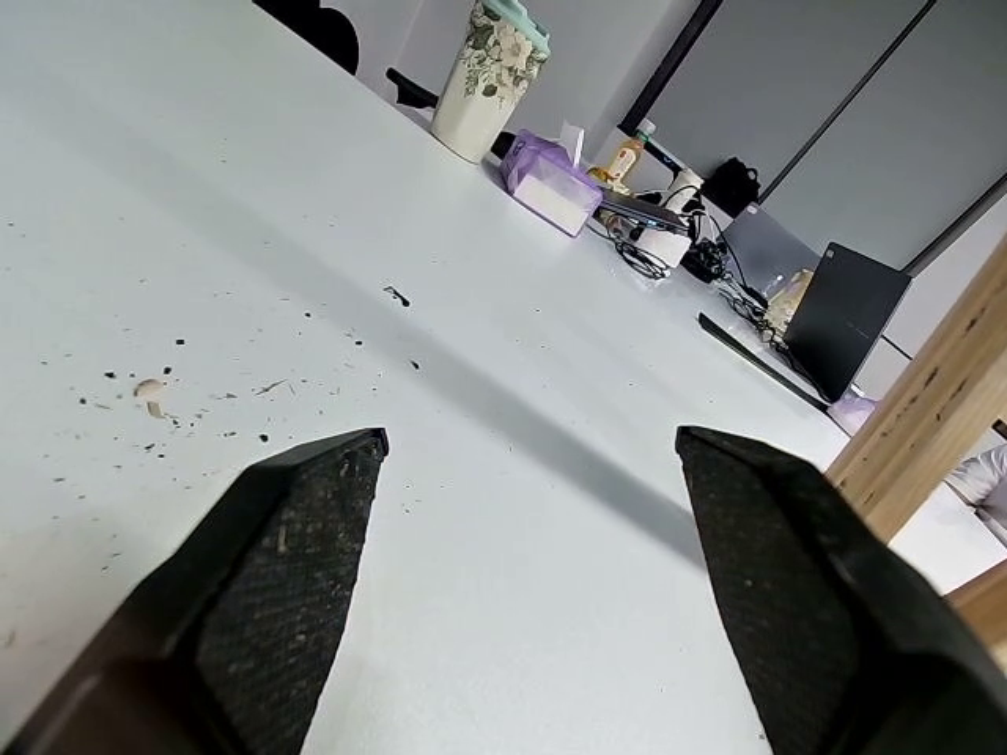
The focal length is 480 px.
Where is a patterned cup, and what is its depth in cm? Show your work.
Location: (491, 82)
Edge pixels: (457, 58), (520, 98)
Apparent size = sqrt((520 - 457)**2 + (98 - 58)**2) = 75 px
Actual size ~ 7.5 cm
Distance from the camera = focal length * actual size / apparent size = 480 * 7.5 / 75 = 48.0 cm
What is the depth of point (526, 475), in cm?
18.0
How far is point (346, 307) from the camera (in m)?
0.194
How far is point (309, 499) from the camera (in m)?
0.069
